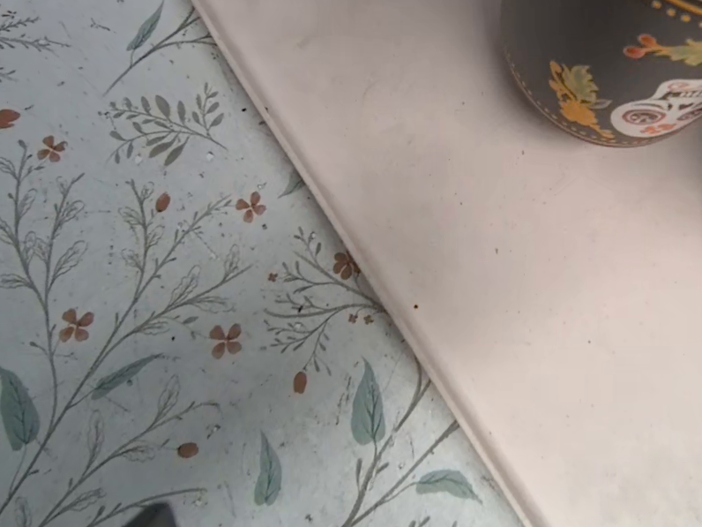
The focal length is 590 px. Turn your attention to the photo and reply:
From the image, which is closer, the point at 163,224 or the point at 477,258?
the point at 477,258

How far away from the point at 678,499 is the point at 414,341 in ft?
0.412

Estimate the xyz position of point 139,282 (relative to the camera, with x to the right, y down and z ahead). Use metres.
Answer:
(-0.087, 0.006, 0.282)

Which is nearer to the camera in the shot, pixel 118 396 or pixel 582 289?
pixel 582 289

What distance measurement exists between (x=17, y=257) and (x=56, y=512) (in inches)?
3.93

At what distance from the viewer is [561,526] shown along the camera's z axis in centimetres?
24.0

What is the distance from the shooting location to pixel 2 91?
0.999 ft

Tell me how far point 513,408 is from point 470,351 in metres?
0.028

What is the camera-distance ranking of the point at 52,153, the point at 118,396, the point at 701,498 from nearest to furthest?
the point at 701,498
the point at 118,396
the point at 52,153

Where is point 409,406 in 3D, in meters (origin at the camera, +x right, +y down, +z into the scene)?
(0.027, 0.056, 0.258)

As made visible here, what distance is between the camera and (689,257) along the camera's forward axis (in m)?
0.246

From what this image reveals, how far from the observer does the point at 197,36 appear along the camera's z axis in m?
0.297

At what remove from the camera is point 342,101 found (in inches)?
10.99

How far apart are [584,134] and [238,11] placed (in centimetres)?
17.5

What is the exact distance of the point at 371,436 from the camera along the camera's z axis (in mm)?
259

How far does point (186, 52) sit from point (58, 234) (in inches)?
3.71

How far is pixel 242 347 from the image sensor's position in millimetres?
272

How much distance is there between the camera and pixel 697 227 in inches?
9.72

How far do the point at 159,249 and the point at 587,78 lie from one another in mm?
195

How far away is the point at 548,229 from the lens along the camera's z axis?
0.257 m

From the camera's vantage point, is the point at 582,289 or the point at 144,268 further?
the point at 144,268

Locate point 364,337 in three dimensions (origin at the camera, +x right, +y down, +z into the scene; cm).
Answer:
(0.8, 2.9, 26.5)

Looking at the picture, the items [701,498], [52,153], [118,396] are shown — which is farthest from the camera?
[52,153]
